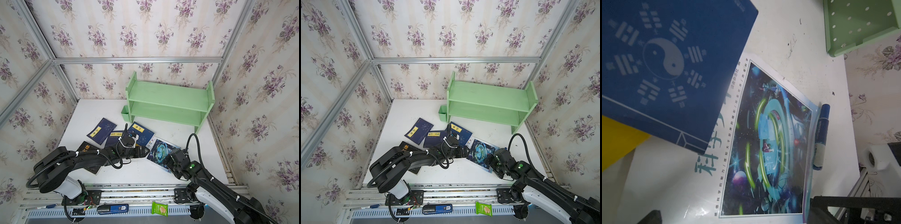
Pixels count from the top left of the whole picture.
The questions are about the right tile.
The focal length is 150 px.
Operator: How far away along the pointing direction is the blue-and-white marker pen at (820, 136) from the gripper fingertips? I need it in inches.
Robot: Approximately 7.3 in
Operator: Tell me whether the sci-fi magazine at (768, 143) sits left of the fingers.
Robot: No
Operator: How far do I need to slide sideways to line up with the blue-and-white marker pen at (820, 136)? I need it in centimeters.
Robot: Right: 16.2 cm
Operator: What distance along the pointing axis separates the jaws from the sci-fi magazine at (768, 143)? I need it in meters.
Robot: Approximately 0.112 m
